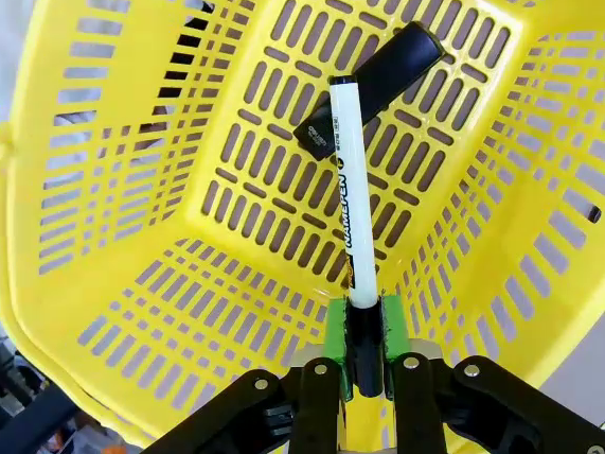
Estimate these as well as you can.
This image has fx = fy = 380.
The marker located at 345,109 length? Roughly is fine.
8 centimeters
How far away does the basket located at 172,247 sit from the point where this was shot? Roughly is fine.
29 centimeters
